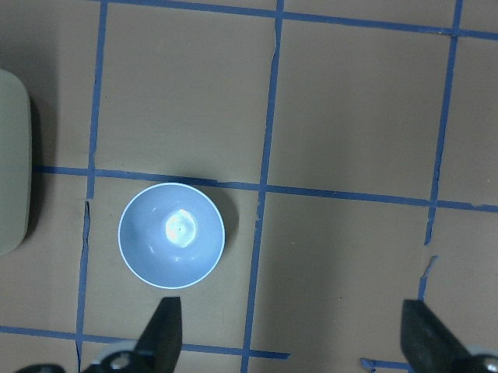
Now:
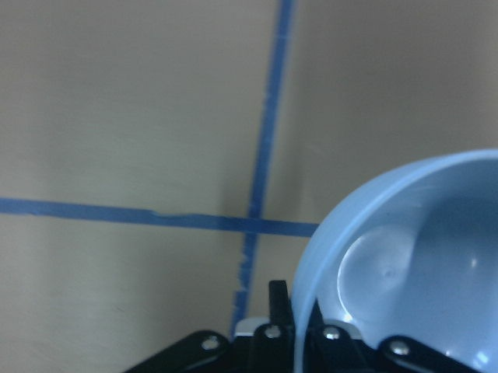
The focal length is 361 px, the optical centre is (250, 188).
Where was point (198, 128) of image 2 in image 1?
[242, 143]
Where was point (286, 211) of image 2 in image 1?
[283, 182]
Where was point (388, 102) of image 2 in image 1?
[332, 129]
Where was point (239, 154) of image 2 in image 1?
[260, 155]
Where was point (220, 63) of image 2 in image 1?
[252, 114]
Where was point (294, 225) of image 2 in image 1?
[287, 189]
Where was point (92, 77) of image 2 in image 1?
[196, 122]
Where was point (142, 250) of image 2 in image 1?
[216, 200]
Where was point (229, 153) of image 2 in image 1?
[256, 155]
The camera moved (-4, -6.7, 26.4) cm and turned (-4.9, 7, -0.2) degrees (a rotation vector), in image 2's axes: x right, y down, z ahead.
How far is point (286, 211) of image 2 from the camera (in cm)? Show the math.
In image 1: (283, 182)
Lens distortion: small
Without the rotation = (283, 182) rotated by (4.9, -7, 0.2) degrees = (239, 151)
Parallax in y = 151 - 211 = -60 px
Pixels from centre = 151 - 188 = -37 px
Depth = (focal length * move down - pixels from centre * move ahead) / parallax = (361 * (-6.7) - (-37) * 26.4) / (-60) = (-2418.7 - (-976.8)) / (-60) = -1441.9 / (-60) = 24.0 cm
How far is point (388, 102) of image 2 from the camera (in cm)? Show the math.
In image 1: (332, 129)
Lens distortion: small
Without the rotation = (332, 129) rotated by (4.9, -7, 0.2) degrees = (288, 98)
Parallax in x = 288 - 388 = -100 px
Pixels from centre = 288 - 250 = 38 px
Depth = (focal length * move right - pixels from centre * move ahead) / parallax = (361 * (-4) - 38 * 26.4) / (-100) = (-1444 - 1003.2) / (-100) = -2447.2 / (-100) = 24.5 cm
